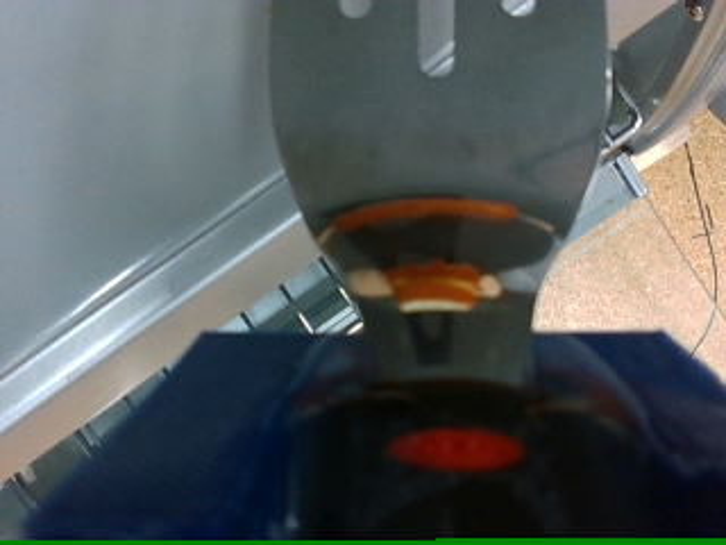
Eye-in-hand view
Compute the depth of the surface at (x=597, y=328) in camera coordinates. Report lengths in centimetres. Roughly 38.6 cm
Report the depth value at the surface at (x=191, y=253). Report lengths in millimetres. Roughly 150 mm
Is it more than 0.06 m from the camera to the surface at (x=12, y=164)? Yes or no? Yes
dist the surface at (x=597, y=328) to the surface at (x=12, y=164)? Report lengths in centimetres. Roughly 31.5 cm
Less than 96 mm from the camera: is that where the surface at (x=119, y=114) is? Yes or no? No
